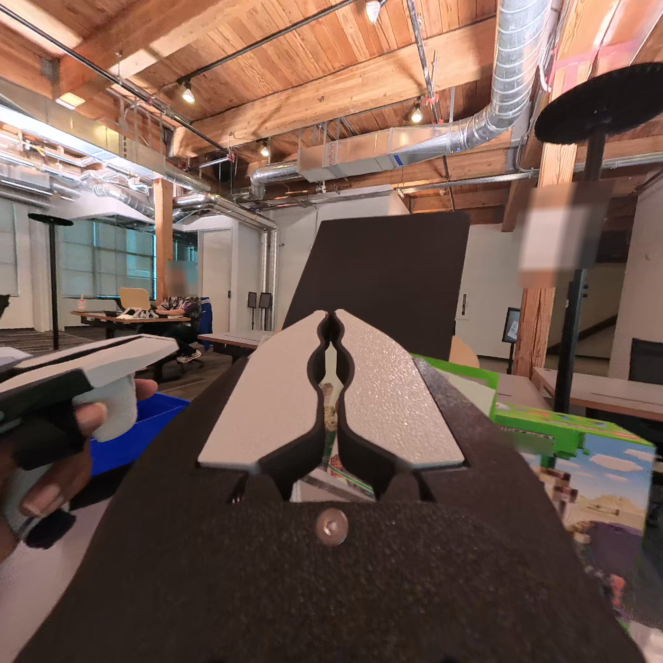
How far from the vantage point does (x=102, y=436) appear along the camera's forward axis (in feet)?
0.584

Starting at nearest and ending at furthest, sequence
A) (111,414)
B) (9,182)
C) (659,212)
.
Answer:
(111,414), (659,212), (9,182)

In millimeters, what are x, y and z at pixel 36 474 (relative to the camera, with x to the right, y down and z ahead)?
(-175, 85, 165)

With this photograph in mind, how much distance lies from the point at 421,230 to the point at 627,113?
1.208m

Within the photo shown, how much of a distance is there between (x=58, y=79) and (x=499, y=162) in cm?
526.8

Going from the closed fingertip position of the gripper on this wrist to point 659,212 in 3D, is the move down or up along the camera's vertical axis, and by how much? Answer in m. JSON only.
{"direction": "up", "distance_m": 1.676}

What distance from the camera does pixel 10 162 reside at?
13.267 feet

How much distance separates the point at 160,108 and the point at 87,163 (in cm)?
251.6

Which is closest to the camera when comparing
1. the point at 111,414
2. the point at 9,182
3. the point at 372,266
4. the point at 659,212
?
the point at 111,414

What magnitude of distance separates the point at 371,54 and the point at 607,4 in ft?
5.824

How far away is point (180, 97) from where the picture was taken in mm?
3358

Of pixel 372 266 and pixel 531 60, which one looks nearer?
pixel 372 266

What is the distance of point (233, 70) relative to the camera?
9.546 ft

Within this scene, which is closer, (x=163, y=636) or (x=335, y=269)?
(x=163, y=636)

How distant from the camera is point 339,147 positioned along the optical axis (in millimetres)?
3122

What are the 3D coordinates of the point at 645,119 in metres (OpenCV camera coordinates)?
(1.145, -0.771, 1.014)

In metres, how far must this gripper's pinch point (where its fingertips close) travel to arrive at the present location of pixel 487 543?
0.110

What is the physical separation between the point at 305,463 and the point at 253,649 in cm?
3.6

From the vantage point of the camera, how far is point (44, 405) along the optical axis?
149mm

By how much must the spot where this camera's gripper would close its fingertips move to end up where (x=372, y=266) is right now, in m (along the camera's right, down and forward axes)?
(0.071, -0.106, 0.341)

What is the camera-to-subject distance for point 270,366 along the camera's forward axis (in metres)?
0.092

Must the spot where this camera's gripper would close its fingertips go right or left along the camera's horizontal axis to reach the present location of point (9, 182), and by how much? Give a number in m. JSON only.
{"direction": "left", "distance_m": 5.322}

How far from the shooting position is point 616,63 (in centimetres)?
183.7

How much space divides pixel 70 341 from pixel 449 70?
21.503 ft

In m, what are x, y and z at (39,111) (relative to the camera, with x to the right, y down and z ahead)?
(-2.731, -2.059, 2.602)

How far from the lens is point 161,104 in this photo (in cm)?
319.4

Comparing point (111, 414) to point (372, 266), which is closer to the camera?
point (111, 414)
